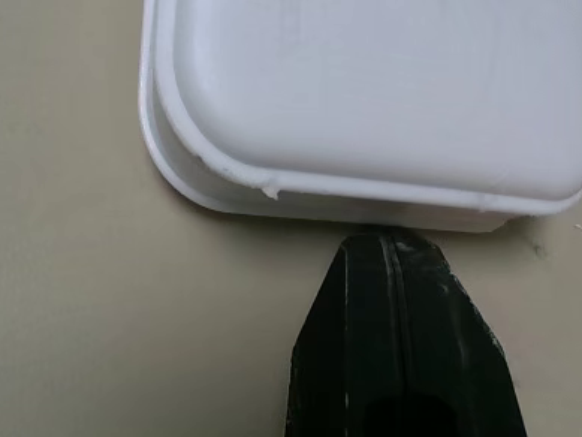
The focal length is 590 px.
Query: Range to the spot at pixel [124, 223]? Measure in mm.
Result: Estimated at 107 millimeters.
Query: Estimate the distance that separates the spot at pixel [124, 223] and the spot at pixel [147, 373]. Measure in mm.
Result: Approximately 26 millimeters.
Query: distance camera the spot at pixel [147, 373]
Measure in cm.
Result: 10.2 centimeters.
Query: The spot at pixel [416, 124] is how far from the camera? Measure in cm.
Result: Close to 9.4 centimeters.
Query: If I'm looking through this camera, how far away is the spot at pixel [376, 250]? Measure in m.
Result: About 0.102 meters from the camera.
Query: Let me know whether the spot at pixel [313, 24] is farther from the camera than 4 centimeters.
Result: Yes.
